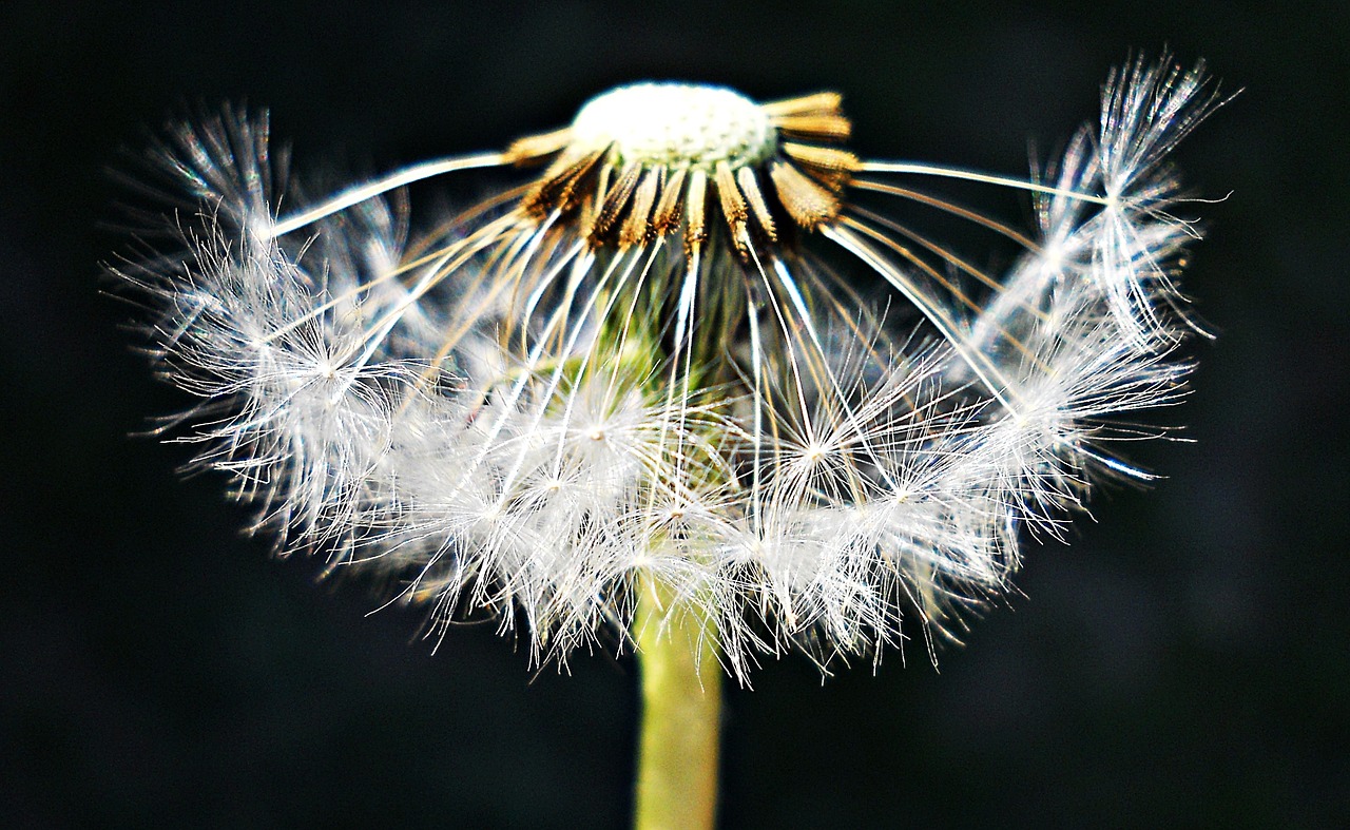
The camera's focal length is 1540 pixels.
The golden brown seed cluster @ x=695, y=182 sits 2.2 in from the camera.
The object referred to as the golden brown seed cluster @ x=695, y=182 is roughly 0.5 in long.
